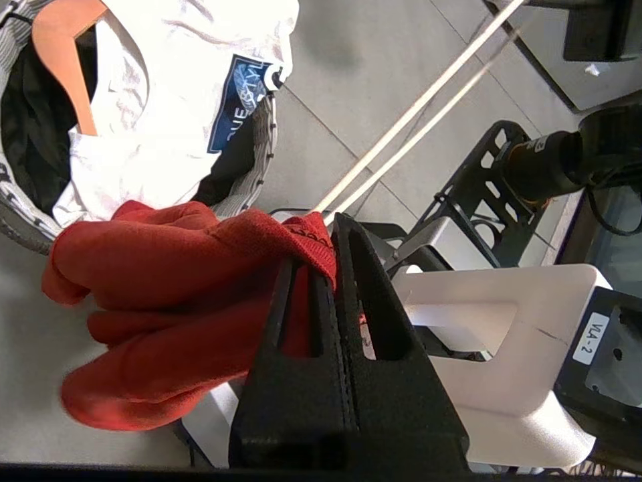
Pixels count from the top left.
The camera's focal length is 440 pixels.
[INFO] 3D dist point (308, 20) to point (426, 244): 83.4 centimeters.
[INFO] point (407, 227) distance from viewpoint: 119.3 centimeters.
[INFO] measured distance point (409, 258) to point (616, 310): 27.1 centimeters.
